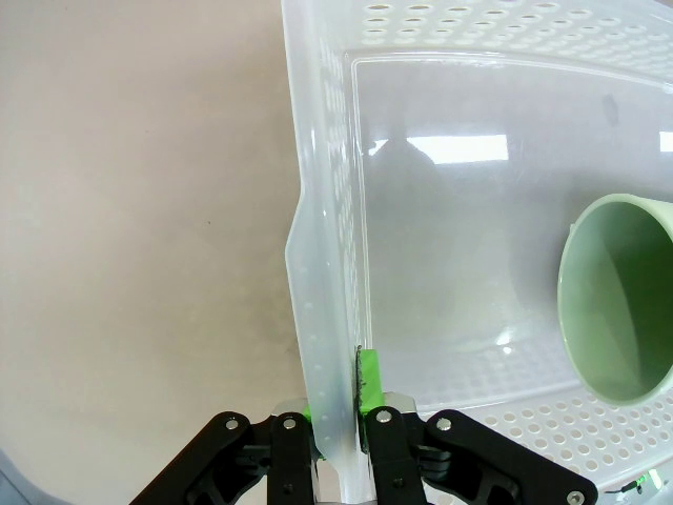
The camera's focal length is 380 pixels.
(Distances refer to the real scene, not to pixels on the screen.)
**Question:** How far do you reckon pixel 116,415 is from pixel 439,251? Roughly is fine.
**Answer:** About 22 centimetres.

**Question:** How far do you reckon pixel 206,368 is from pixel 474,328? Roughly is fine.
**Answer:** About 15 centimetres.

**Question:** How far do you reckon pixel 482,235 is from pixel 95,430? Roughly is fine.
**Answer:** About 28 centimetres.

**Question:** Say the depth of pixel 95,430. Roughly is fine.
**Answer:** About 21 centimetres.

**Question:** What depth does the camera see pixel 482,235 at? Roughly is fine.
**Answer:** About 18 centimetres.

**Question:** How far does pixel 168,69 lie from the point of view of this shot? Roughly is fine.
**Answer:** About 15 centimetres.

